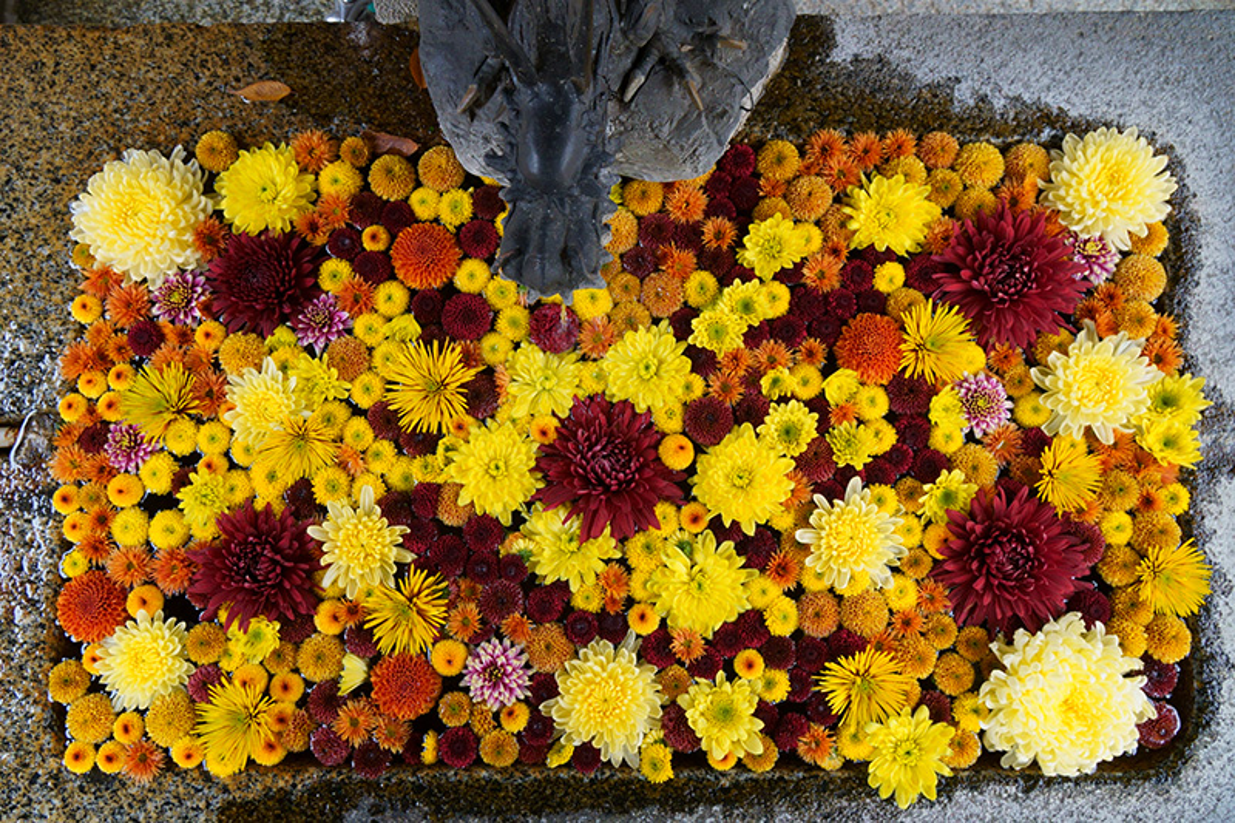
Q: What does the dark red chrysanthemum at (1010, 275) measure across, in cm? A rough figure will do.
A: 12cm
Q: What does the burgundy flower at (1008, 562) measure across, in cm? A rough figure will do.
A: 12cm
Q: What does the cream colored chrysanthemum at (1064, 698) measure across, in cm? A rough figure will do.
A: 14cm
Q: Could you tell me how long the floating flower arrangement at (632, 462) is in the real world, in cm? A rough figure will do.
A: 95cm
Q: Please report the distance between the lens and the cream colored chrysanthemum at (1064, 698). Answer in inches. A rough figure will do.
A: 29in
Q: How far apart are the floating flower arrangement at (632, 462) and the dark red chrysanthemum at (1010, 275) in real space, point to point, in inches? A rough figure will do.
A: 14in
